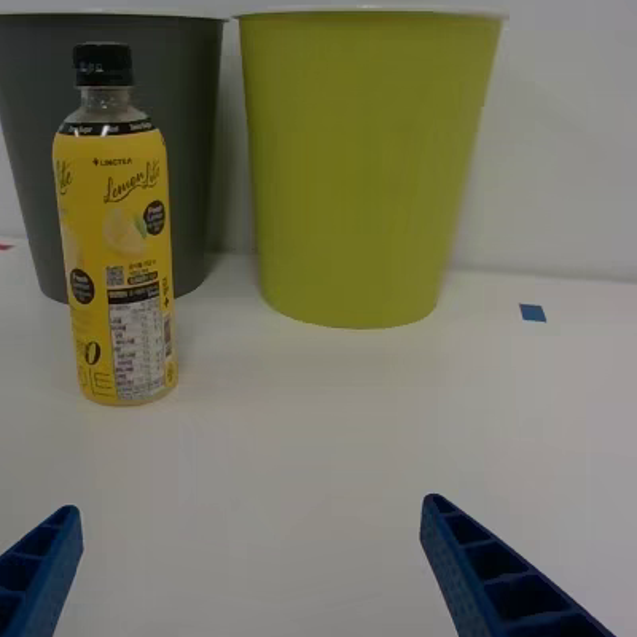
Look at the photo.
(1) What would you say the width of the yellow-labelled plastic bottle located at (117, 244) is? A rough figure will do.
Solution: Approx. 6 cm.
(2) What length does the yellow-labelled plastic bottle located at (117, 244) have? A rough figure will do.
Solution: Approx. 20 cm.
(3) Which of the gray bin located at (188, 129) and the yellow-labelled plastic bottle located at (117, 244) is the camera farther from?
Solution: The gray bin.
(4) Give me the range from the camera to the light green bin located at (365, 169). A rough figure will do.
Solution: Approx. 44 cm.
